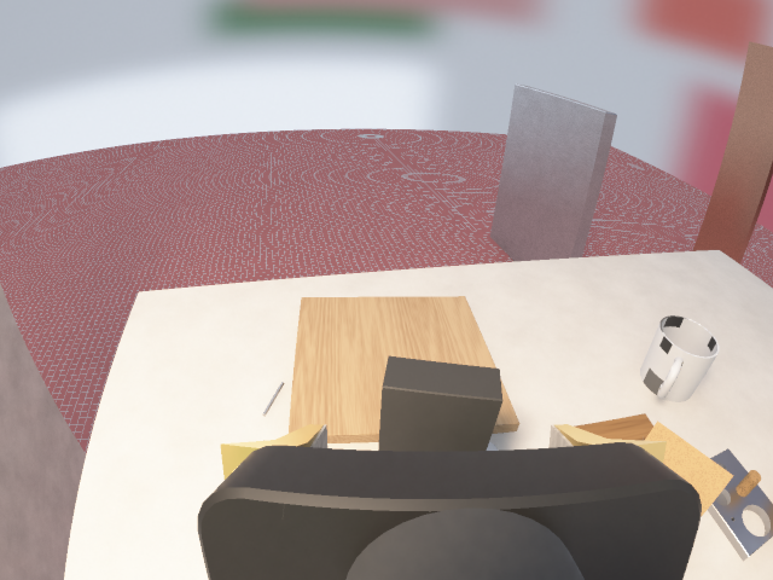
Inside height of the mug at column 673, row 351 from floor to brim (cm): 5.8
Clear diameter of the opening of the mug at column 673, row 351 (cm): 6.9
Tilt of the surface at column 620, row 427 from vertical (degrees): 90
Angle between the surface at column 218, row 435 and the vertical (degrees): 90
